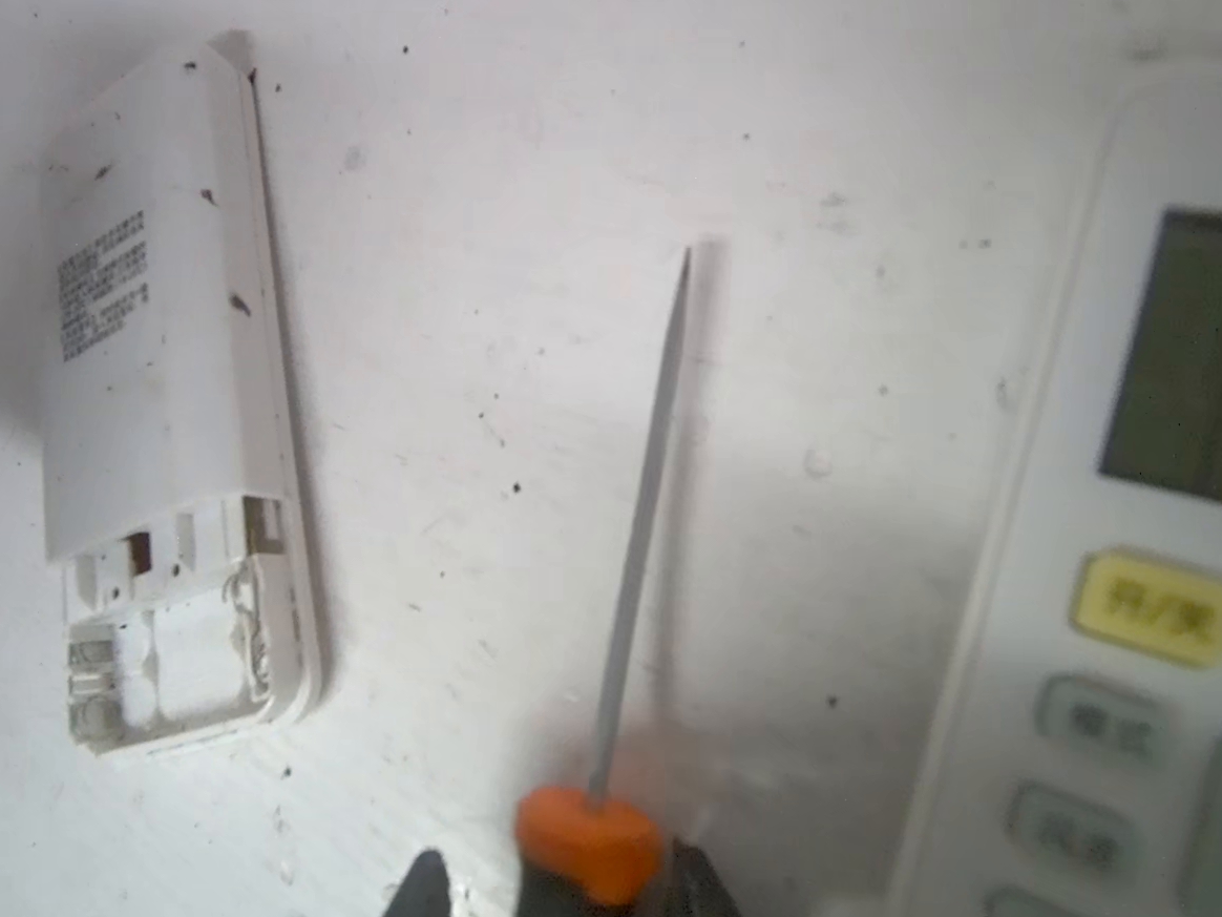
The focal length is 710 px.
- Tell me the actual length of the white remote control at 166,384.
- 120 millimeters
- What's the range from the camera to the white remote control at 166,384?
- 122 millimeters
